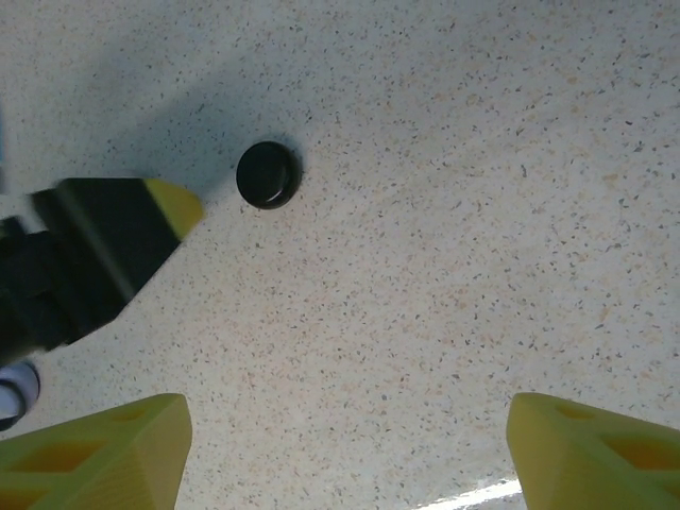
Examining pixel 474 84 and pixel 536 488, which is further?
pixel 474 84

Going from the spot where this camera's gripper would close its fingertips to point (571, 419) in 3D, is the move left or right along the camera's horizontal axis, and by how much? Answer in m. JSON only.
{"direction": "right", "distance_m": 0.041}

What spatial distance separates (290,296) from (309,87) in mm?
155

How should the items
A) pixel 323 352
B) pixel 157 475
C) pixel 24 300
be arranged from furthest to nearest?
pixel 323 352, pixel 24 300, pixel 157 475

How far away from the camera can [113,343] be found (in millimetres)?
376

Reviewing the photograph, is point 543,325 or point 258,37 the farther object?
point 258,37

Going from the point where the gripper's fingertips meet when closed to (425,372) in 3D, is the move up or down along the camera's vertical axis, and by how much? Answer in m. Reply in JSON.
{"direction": "down", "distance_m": 0.038}

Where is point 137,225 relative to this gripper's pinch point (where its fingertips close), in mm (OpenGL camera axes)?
(-103, 51, -113)

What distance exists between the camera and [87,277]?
18.9 cm

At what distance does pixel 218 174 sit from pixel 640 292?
29.7 cm

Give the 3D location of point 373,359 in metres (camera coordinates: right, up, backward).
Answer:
(0.022, -0.068, -0.282)

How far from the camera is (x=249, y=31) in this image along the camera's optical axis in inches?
12.86

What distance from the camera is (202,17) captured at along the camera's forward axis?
345 millimetres

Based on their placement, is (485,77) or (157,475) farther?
(485,77)

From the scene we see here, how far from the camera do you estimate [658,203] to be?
0.729 ft

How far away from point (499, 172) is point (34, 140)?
17.93 inches

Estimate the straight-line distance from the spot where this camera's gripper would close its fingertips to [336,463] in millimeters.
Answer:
225

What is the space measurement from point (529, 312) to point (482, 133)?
4.46 inches

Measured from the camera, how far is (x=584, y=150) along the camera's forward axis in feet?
0.775

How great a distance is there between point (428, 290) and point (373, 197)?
73 millimetres

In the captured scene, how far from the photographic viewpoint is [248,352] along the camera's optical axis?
32.0cm

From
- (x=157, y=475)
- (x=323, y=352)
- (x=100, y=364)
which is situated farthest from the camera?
(x=100, y=364)

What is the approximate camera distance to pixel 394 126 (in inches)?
11.01

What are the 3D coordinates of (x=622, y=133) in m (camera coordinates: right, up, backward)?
(0.156, 0.070, -0.229)

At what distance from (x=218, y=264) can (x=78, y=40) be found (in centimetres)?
28.0

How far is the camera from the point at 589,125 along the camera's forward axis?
0.236 metres

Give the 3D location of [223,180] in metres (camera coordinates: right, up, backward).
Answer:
(-0.094, 0.063, -0.333)
